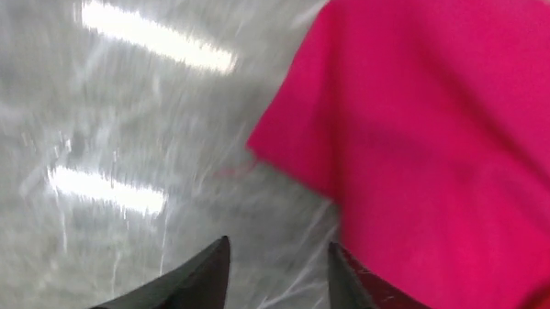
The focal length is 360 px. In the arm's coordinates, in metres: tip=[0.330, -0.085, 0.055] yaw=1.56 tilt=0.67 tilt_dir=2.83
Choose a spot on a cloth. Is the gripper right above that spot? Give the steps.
Cloth: at (429, 107)
Where the gripper would land: (262, 219)
Gap right in the picture ~ 0.084 m
Gap up in the picture ~ 0.059 m
Picture right, in the arm's axes = (cos(yaw), sin(yaw)) = (cos(1.56), sin(1.56)) = (0.011, 1.000)
Picture up, in the arm's axes = (-sin(yaw), cos(yaw)) = (-1.000, 0.011)
Move = gap right * picture right + gap up * picture up = 0.084 * (0.011, 1.000) + 0.059 * (-1.000, 0.011) = (-0.058, 0.085) m
New position = tip + move = (0.330, -0.085) + (-0.058, 0.085) = (0.272, 0.000) m
Length of the move = sqrt((-0.058)**2 + 0.085**2) = 0.103 m
Lined up (within 0.02 m)? 0.103 >= 0.02, so no
